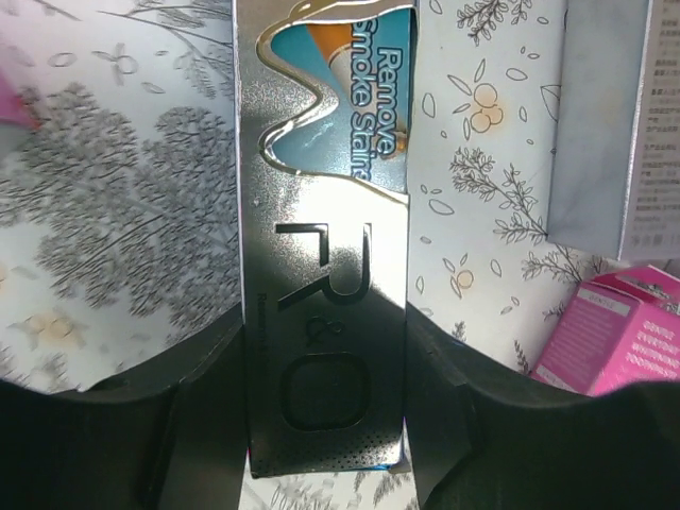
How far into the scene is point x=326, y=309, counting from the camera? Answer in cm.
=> ~12 cm
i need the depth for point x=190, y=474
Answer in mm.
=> ~79 mm
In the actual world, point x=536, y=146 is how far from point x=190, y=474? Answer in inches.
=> ~6 in
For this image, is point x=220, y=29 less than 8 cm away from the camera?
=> no
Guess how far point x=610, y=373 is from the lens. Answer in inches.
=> ~6 in
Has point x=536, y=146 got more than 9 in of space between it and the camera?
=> no
